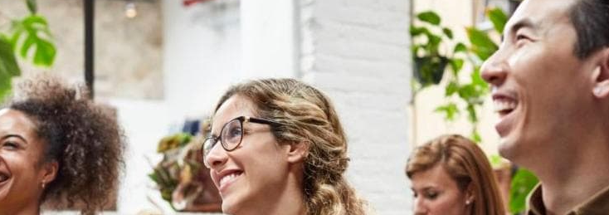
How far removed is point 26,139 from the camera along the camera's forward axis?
8.93 ft

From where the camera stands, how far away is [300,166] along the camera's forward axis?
6.35 ft

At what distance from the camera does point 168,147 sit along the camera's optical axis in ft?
15.9

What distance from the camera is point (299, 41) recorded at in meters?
5.03

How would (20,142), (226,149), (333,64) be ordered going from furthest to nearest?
(333,64) → (20,142) → (226,149)

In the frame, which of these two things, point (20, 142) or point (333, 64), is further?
point (333, 64)

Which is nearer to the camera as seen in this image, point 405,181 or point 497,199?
point 497,199

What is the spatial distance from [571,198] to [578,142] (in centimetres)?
6

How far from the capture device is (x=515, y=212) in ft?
17.5

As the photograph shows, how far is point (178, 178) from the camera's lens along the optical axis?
4806 millimetres

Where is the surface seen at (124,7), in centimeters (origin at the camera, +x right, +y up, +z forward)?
(-208, 116, 1430)

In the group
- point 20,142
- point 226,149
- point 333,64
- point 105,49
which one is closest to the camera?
point 226,149

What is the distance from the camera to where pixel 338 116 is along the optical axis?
2030 millimetres

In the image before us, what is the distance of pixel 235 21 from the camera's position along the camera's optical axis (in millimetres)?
12792

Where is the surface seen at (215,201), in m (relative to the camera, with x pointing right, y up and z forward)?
(-0.35, -0.36, 4.81)

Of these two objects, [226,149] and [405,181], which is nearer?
[226,149]

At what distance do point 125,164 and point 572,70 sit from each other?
1998 millimetres

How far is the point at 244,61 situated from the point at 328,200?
3.43 metres

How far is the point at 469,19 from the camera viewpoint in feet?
28.6

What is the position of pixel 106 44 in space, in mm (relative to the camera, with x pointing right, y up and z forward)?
(-2256, 719, 14085)

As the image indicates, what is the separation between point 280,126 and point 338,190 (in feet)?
0.49

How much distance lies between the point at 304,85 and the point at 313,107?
8cm

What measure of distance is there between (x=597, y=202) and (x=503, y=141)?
11 centimetres
